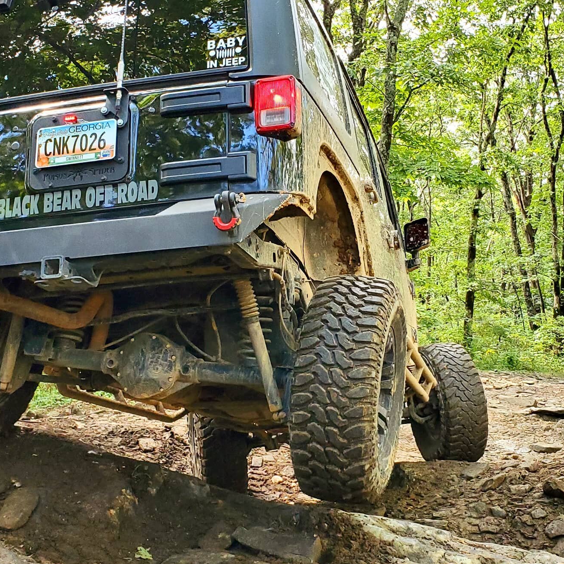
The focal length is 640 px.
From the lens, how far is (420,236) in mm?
5356

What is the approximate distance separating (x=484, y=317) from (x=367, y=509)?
49.5 feet

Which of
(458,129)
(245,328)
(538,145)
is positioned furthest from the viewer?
(458,129)

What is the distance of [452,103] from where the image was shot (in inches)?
762

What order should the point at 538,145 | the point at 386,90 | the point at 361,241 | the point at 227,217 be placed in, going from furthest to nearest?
the point at 538,145 → the point at 386,90 → the point at 361,241 → the point at 227,217

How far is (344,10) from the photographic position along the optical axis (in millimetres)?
15498

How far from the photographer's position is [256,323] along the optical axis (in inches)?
104

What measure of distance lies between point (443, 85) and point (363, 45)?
2.77m

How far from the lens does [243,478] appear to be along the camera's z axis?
5182 millimetres

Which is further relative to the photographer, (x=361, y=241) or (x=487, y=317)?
(x=487, y=317)

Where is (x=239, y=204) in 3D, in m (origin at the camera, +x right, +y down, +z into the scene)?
(-0.14, -0.26, 2.16)

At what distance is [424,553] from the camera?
10.4 ft

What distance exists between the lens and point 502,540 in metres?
3.76

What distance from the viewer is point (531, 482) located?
432cm

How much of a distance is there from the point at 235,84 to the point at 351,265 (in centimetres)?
141

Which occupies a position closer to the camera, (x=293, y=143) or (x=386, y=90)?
(x=293, y=143)

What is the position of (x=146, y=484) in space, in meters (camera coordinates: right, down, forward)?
(-0.76, 1.13, 3.59)

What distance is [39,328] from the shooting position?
9.78 ft

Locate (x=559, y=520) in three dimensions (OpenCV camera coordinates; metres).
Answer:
(1.62, 1.39, 3.73)

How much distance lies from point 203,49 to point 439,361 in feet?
11.4

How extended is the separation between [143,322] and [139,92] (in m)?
1.06

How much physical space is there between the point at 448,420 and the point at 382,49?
8.18 m
